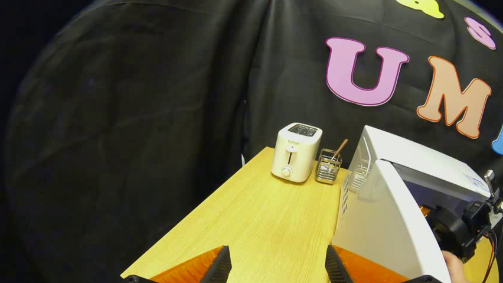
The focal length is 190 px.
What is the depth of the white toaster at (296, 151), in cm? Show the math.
Actual size ≈ 12.4 cm
Endpoints: (275, 147), (315, 156)
Apparent size = √((315 − 275)² + (156 − 147)²) = 41 px
Distance from the camera = focal length × actual size / apparent size = 190 × 12.4 / 41 = 57.5 cm
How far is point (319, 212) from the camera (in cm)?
47.9
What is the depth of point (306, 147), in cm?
52.9
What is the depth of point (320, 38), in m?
0.574
